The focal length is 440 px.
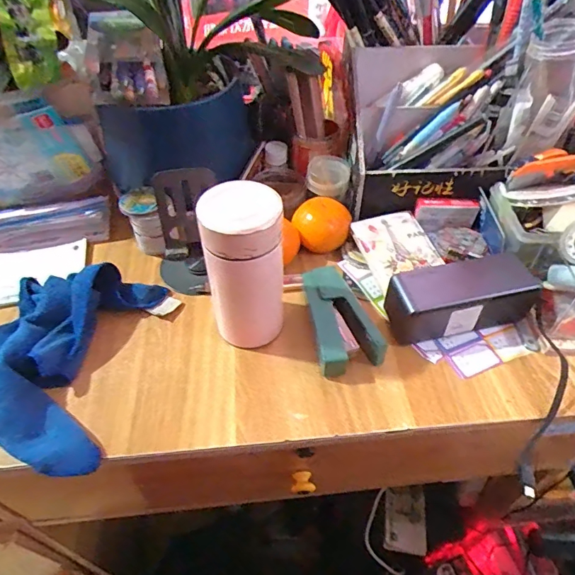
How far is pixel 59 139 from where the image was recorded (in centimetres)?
50.4

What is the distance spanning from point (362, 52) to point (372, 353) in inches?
12.66

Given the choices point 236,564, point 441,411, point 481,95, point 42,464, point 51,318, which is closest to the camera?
point 42,464

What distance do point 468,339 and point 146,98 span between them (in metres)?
0.40

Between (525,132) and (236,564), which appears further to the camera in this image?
(236,564)

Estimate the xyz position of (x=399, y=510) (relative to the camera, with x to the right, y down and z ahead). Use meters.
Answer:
(0.175, 0.349, 0.684)

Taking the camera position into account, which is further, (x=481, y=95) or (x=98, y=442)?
(x=481, y=95)

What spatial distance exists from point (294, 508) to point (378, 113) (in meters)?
0.77

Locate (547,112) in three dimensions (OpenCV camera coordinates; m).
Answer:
(0.243, -0.164, 0.411)

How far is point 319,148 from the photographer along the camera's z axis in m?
0.52

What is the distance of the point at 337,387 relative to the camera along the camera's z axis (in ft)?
1.27

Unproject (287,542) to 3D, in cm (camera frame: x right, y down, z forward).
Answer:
(0.1, 52.0, 89.2)

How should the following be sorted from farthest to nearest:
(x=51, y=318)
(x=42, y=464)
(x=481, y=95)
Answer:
(x=481, y=95) > (x=51, y=318) > (x=42, y=464)

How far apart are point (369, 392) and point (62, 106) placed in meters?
0.47

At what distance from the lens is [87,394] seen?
1.269ft

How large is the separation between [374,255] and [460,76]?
0.684ft

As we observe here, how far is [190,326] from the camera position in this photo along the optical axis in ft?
1.43

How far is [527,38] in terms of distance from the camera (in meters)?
0.41

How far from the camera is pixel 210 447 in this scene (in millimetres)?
354

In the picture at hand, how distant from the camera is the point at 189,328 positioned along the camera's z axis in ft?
1.43

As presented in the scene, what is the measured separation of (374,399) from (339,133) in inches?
12.44

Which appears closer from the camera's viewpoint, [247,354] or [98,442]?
[98,442]

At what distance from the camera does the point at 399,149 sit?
1.561ft
